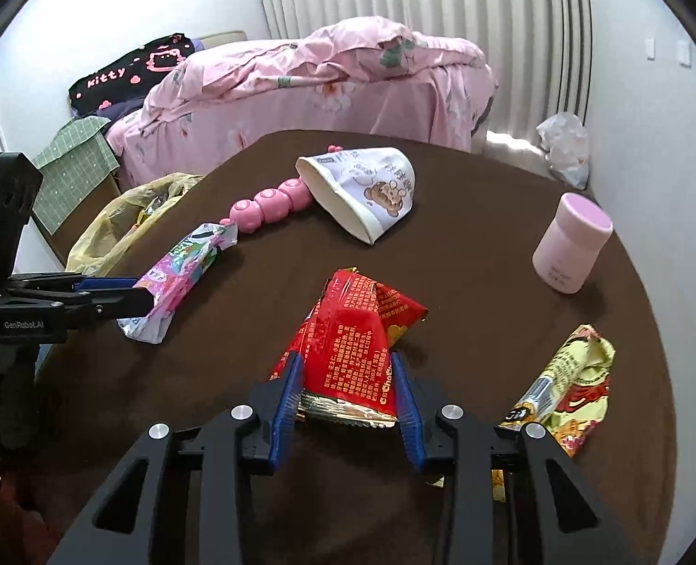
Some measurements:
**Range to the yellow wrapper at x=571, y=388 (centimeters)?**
11.0 cm.

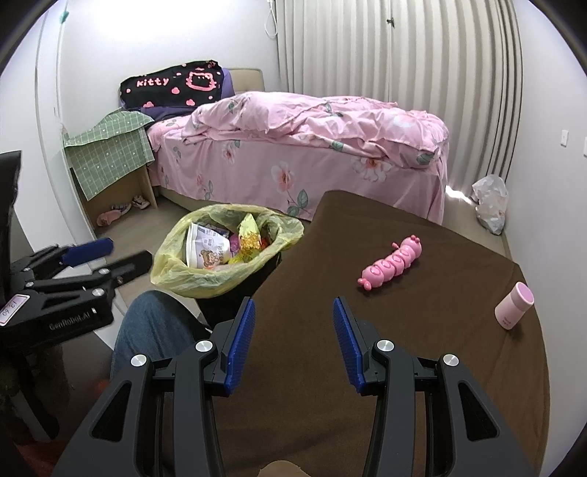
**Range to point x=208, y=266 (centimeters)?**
40.8 cm.

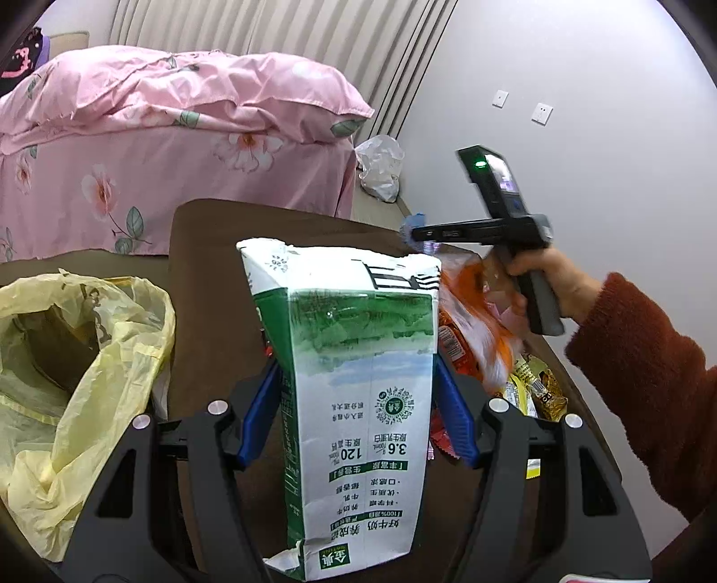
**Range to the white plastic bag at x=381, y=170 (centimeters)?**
170.0 cm.

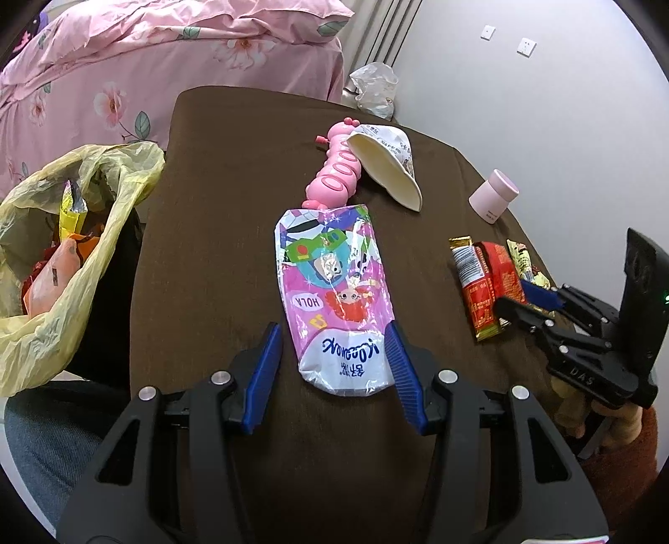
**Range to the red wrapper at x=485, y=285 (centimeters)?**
17.7 cm.

